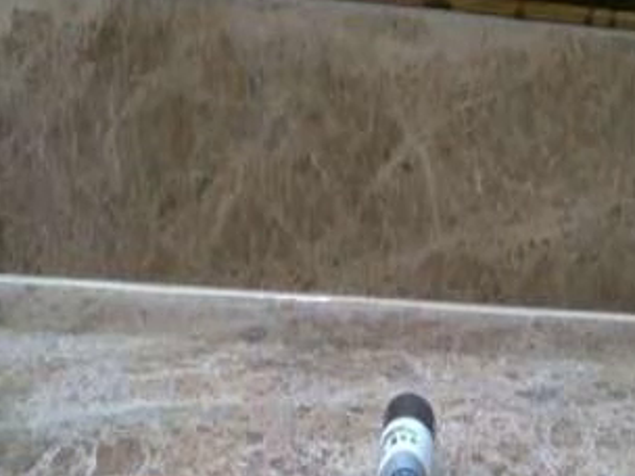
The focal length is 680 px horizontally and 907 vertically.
- If I'm looking through this camera, how far away is the spot at pixel (544, 297)?
- About 380 mm
- Please tell me the depth of the spot at pixel (542, 406) as seen from the camera.
- About 307 mm
- Is the spot at pixel (581, 251) or is the spot at pixel (516, 422) the farther one from the camera?
- The spot at pixel (581, 251)
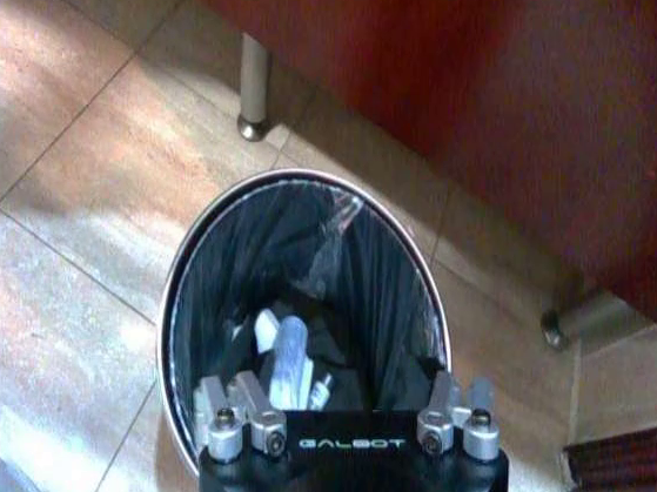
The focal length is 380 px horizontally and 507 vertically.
- If I'm looking through this camera, how far away is the spot at pixel (490, 246)?
- About 734 mm
- Please tell me the depth of the spot at pixel (319, 107) as seen from the camera.
- About 770 mm
- Is the spot at pixel (538, 156) or is the spot at pixel (41, 119) the farther one from the camera?
- The spot at pixel (41, 119)
